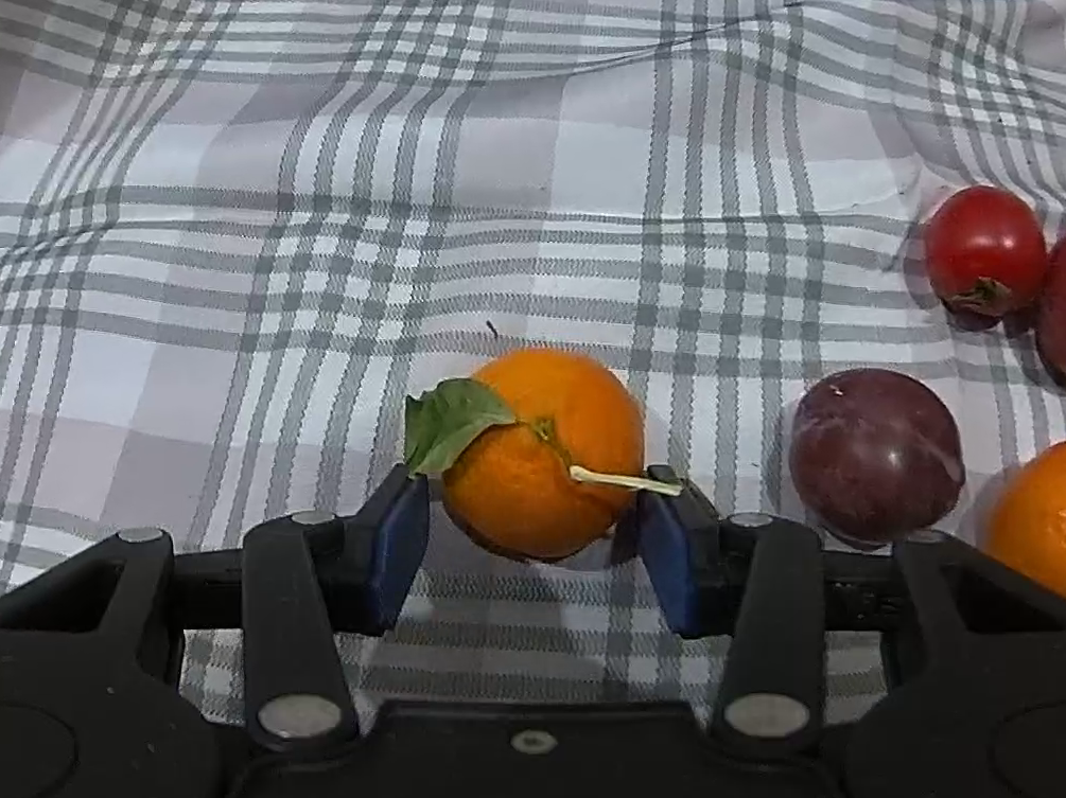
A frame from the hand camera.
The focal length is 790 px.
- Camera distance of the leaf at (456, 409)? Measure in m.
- approximately 0.150 m
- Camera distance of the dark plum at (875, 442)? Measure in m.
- approximately 0.149 m
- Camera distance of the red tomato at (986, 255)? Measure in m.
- approximately 0.177 m
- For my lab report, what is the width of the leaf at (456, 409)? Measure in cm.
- approximately 2.1 cm
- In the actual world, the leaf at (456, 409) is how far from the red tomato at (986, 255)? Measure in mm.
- approximately 135 mm
